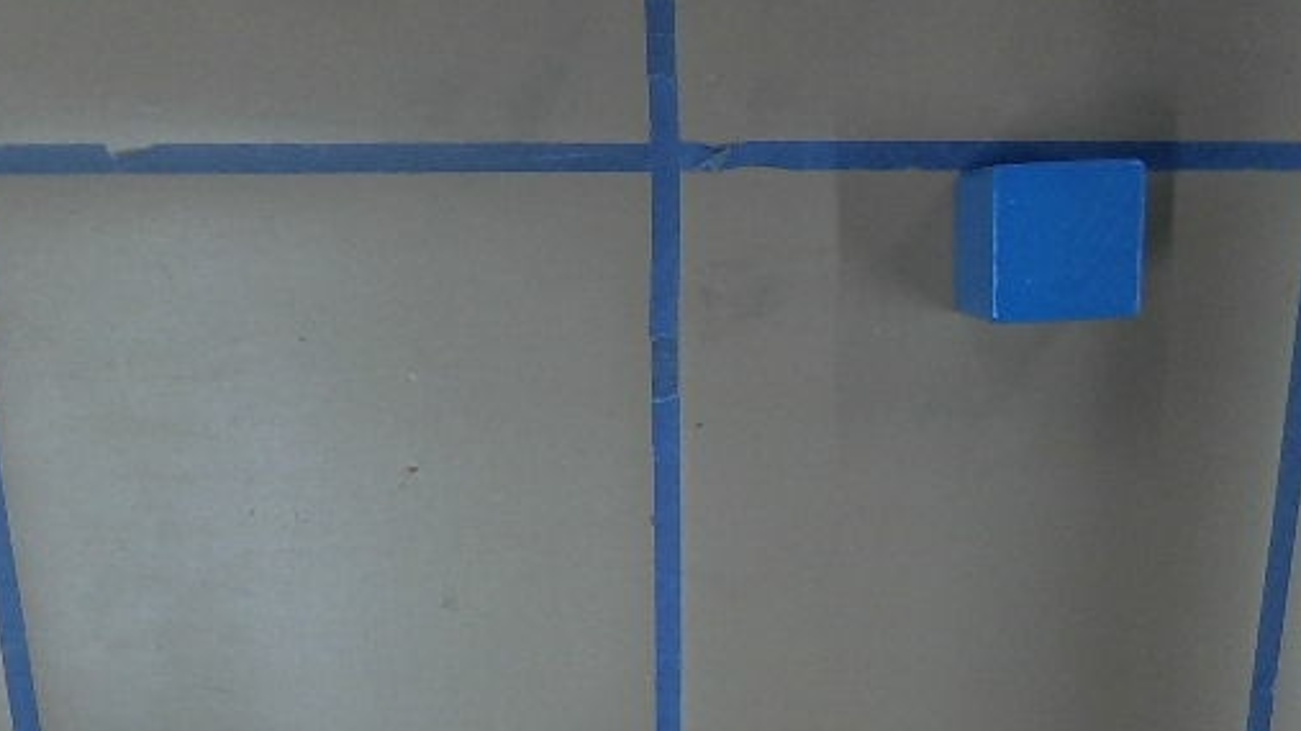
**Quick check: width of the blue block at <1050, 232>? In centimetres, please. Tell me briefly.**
Around 6.1 cm across.

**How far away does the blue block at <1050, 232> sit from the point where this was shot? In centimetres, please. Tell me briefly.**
The camera is 38.0 cm from the blue block at <1050, 232>.

